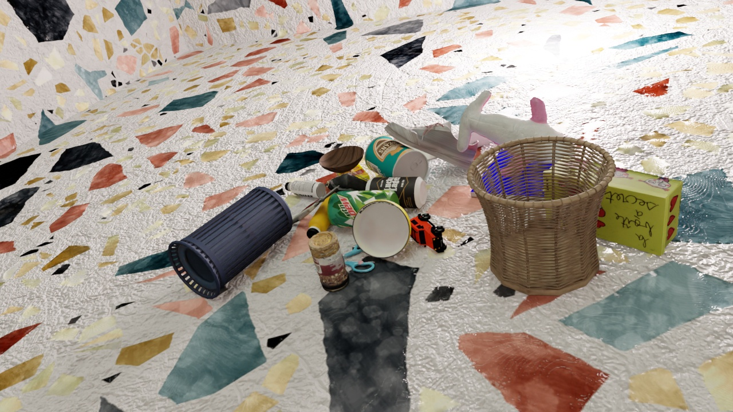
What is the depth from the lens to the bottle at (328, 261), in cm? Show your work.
Opposite edges: (319, 232), (338, 290)
Actual size parallel to the image plane ≈ 11.6 cm
Size in the image = √((338 − 319)² + (290 − 232)²) = 61 px
Focal length ≈ 530 px
Depth = focal length × actual size ÷ size in the image = 530 × 11.6 ÷ 61 = 100.8 cm
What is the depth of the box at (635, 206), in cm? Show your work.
Opposite edges: (600, 206), (678, 222)
Actual size parallel to the image plane ≈ 14.5 cm
Size in the image = √((678 − 600)² + (222 − 206)²) = 80 px
Depth = focal length × actual size ÷ size in the image = 530 × 14.5 ÷ 80 = 96.1 cm
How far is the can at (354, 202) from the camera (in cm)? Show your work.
Opposite edges: (327, 207), (398, 203)
Actual size parallel to the image plane ≈ 15.7 cm
Size in the image = √((398 − 327)² + (207 − 203)²) = 71 px
Depth = focal length × actual size ÷ size in the image = 530 × 15.7 ÷ 71 = 117.2 cm
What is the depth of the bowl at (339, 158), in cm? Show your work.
Opposite edges: (319, 163), (363, 153)
Actual size parallel to the image plane ≈ 11.7 cm
Size in the image = √((363 − 319)² + (163 − 153)²) = 45 px
Depth = focal length × actual size ÷ size in the image = 530 × 11.7 ÷ 45 = 137.8 cm
